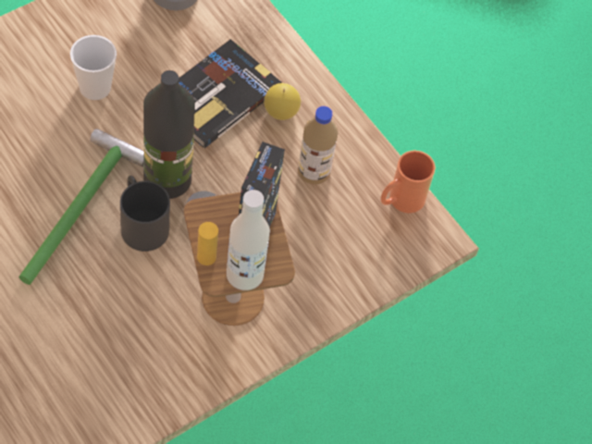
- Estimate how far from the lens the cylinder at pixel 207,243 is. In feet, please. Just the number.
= 7.8
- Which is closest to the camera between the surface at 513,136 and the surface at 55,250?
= surface at 55,250
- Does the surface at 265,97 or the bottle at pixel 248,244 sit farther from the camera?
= surface at 265,97
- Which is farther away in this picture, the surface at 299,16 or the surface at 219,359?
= surface at 299,16
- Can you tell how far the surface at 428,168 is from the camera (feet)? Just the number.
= 8.9
